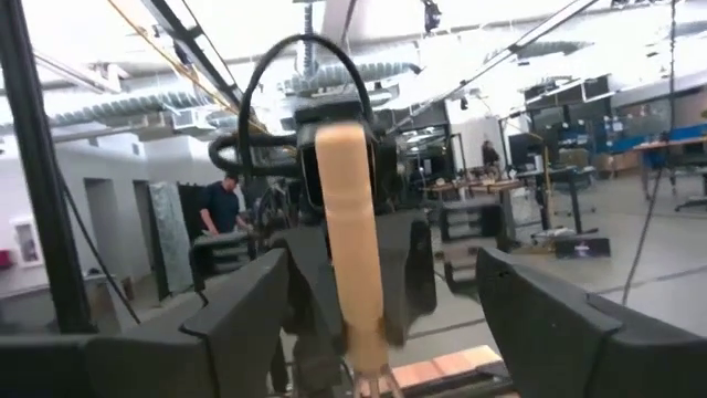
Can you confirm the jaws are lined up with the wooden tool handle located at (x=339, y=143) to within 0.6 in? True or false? False.
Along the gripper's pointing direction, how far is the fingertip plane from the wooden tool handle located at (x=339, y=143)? Looks like 0.5 in.
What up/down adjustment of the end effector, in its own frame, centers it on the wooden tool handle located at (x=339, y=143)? The gripper should go 1.3 in up.
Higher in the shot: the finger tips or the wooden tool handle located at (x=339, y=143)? In the shot, the wooden tool handle located at (x=339, y=143) appears higher than the finger tips.
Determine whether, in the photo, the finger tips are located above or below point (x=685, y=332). In the photo, the finger tips are above point (x=685, y=332).
